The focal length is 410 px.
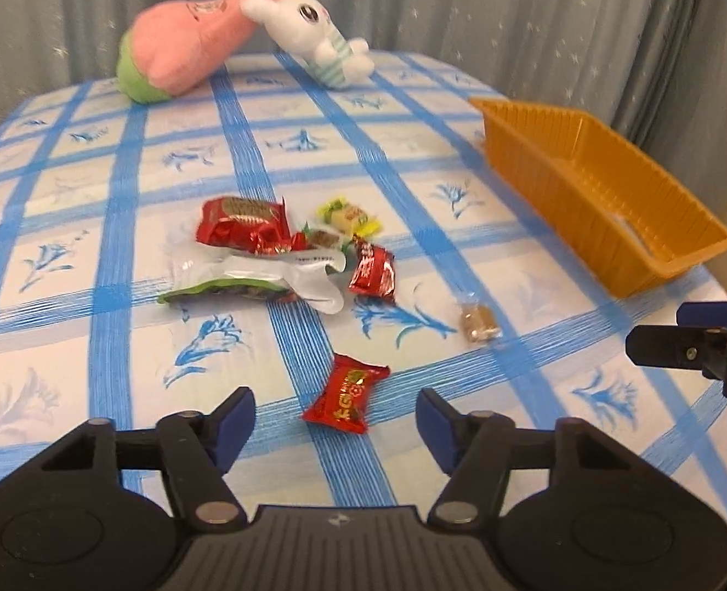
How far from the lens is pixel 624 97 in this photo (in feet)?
3.485

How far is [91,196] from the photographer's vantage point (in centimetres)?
29.7

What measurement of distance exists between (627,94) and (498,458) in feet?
4.875

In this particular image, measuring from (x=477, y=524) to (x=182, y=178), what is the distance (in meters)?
0.350

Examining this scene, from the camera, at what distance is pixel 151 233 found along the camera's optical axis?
0.909 feet

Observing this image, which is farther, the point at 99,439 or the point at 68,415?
the point at 68,415

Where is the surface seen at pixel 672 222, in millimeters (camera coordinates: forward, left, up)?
(361, -353, 82)

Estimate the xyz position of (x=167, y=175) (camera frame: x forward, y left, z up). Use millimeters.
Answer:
(328, 175, 109)

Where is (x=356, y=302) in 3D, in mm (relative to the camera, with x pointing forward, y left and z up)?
(259, 4, -5)

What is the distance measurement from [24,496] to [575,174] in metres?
0.552

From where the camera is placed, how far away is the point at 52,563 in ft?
0.119

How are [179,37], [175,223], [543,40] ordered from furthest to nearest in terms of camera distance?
1. [543,40]
2. [179,37]
3. [175,223]

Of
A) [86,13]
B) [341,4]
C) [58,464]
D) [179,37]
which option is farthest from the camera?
[341,4]

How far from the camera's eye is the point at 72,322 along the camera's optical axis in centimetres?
21.3

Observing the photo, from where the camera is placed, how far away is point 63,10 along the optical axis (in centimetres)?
42.1

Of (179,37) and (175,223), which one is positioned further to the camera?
(179,37)

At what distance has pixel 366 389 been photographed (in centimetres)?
20.2

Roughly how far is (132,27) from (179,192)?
0.304 meters

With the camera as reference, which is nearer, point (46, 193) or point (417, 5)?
point (46, 193)

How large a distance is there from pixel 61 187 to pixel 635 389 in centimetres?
50.9

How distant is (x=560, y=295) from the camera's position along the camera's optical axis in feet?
0.958

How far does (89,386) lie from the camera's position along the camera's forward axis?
0.616 feet

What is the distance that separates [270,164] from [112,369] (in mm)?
233
